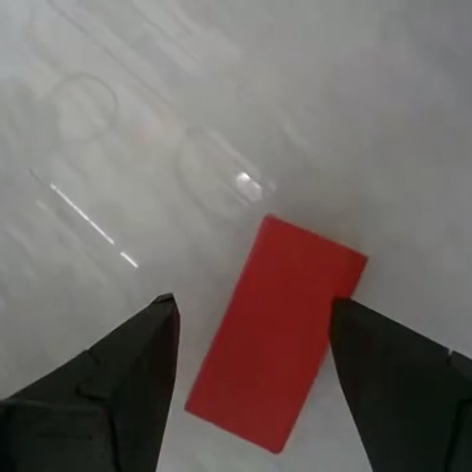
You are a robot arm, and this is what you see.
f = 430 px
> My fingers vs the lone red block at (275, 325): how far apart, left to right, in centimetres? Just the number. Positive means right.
0.6
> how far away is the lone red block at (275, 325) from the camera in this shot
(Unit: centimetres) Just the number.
11.5
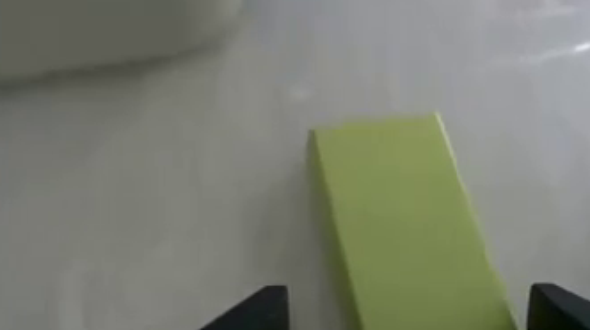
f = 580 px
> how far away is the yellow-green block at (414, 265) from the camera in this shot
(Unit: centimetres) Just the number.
11.0
